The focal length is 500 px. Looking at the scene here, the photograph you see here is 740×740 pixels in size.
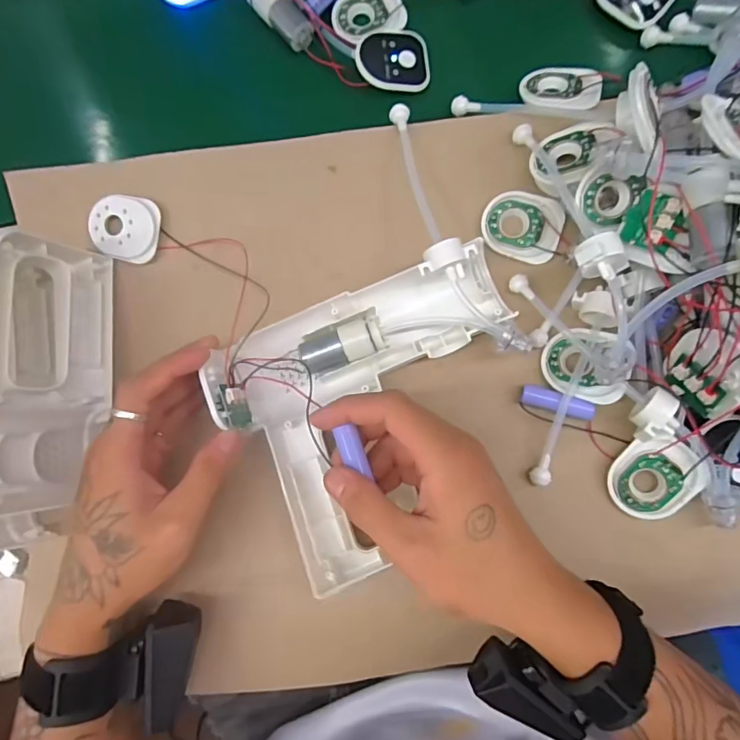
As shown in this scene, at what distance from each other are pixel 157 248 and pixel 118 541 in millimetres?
220

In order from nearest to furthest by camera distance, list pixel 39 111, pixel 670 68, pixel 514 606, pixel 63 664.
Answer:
pixel 514 606, pixel 63 664, pixel 670 68, pixel 39 111

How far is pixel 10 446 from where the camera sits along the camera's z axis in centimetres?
31.8

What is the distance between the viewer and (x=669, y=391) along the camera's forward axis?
32.2 cm

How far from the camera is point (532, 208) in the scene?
369 millimetres

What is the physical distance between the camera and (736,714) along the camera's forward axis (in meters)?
0.257

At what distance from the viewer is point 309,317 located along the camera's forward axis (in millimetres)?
358

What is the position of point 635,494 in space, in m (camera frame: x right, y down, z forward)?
(0.178, 0.083, 0.336)

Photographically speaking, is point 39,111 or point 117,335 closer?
point 117,335

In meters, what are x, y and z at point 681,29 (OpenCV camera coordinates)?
(0.236, -0.258, 0.378)

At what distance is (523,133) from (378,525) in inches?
11.59

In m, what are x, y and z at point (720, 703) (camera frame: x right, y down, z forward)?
(0.182, 0.172, 0.259)

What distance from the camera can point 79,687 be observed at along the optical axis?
283 millimetres

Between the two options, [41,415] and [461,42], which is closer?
[41,415]

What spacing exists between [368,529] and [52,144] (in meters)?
1.321

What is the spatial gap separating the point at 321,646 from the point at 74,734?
0.152 m

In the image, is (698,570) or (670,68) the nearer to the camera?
(698,570)

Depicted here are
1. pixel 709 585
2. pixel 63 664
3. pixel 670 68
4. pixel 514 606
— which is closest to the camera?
pixel 514 606

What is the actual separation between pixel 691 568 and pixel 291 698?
356 mm

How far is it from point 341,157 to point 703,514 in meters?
0.353

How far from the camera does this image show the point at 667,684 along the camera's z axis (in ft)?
0.830

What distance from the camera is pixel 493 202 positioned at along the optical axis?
373 mm

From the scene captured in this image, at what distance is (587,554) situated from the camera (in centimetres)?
33.6
